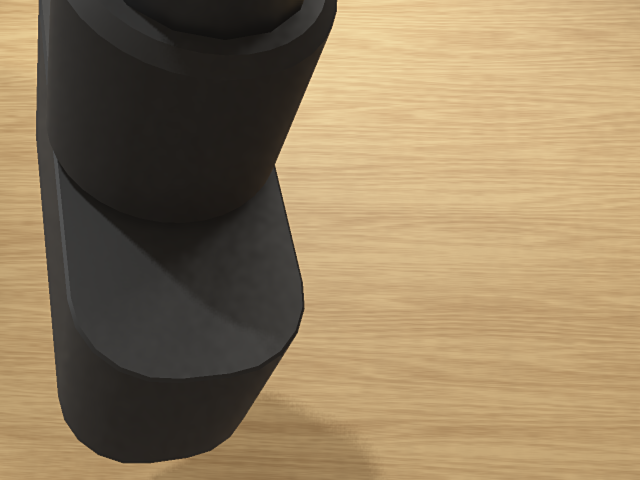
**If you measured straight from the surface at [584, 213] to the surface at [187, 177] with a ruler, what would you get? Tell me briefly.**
roughly 293 mm

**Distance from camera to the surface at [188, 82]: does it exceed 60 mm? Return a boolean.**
true

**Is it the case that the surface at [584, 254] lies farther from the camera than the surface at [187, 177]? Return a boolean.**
true

